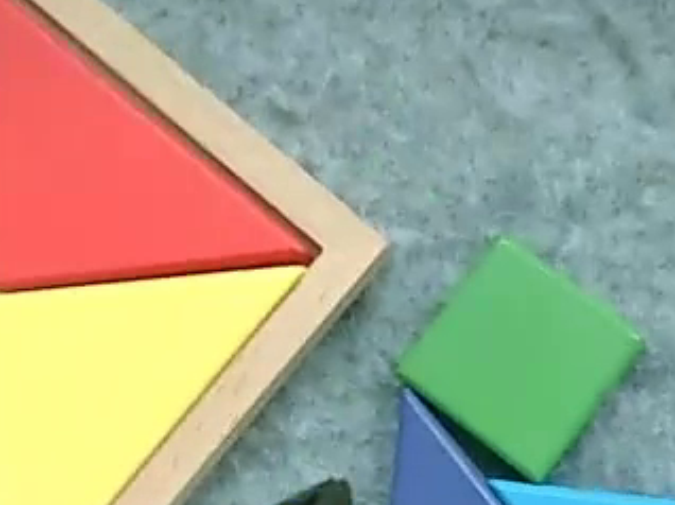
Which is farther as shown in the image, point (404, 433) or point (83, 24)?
point (83, 24)

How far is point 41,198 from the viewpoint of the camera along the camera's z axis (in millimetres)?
205

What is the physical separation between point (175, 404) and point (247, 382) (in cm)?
1.5

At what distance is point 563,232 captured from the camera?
0.192 m

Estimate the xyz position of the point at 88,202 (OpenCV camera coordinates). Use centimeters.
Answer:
(-5.1, -1.0, 20.3)

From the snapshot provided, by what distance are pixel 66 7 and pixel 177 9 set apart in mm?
23

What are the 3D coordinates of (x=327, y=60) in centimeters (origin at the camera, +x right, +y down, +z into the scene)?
(-0.2, -4.1, 21.0)

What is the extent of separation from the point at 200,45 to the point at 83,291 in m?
0.060

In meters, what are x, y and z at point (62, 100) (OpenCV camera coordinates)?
(-0.057, -0.031, 0.209)

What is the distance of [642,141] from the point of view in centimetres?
19.3

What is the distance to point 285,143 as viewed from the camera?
209 mm

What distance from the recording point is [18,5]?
217 millimetres

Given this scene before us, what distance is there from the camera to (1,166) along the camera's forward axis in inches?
8.20

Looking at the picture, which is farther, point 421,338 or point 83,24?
point 83,24

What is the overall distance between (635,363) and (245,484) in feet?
0.272

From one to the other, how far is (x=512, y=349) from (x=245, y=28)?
9.2cm

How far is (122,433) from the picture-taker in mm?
192

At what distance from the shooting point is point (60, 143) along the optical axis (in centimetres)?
20.7

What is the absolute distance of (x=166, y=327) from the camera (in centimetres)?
19.5
